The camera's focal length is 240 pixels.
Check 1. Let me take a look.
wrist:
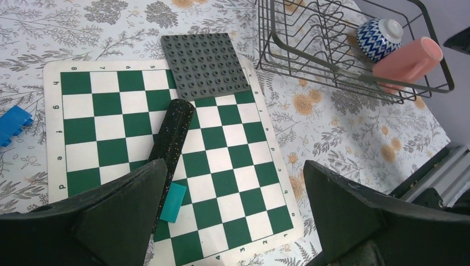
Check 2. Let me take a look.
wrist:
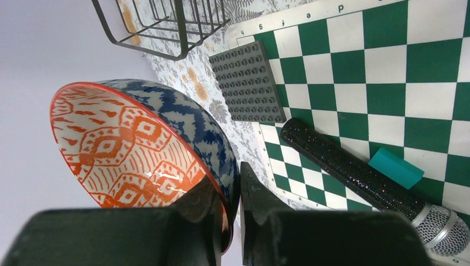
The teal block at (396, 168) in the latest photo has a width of 2.6 centimetres.
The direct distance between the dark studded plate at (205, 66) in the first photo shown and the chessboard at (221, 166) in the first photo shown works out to 17.8 centimetres.
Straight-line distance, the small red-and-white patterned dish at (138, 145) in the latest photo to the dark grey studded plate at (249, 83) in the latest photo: 24.6 centimetres.
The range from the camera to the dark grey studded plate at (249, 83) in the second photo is 37.6 centimetres.
